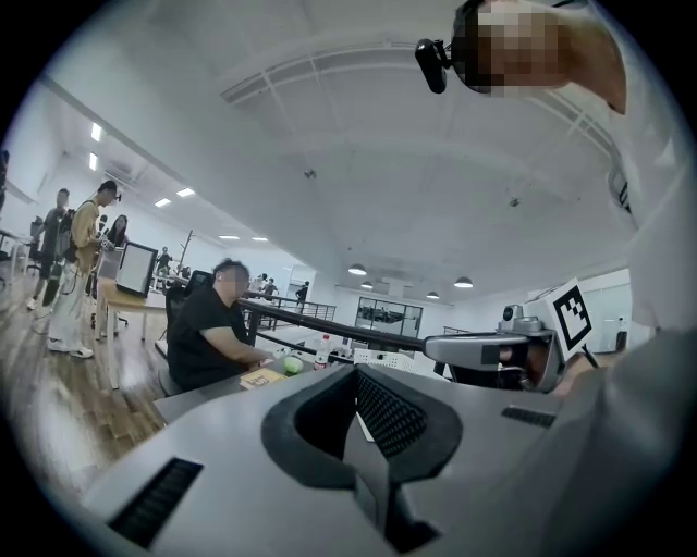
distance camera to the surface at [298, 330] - 4.91m.
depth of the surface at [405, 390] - 0.07m.
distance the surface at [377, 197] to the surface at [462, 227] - 2.04m.
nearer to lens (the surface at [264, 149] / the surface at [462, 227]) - The surface at [264, 149].
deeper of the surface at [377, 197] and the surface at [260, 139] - The surface at [377, 197].
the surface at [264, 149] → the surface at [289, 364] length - 3.11m.
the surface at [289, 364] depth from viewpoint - 0.72m.
